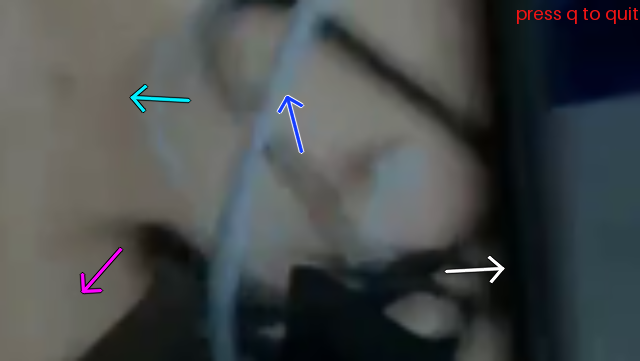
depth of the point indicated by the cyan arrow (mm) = 207
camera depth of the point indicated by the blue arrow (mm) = 240
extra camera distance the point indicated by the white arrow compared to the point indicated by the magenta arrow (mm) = 94
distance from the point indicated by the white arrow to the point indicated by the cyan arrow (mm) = 154
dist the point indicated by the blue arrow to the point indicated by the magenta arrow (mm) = 88
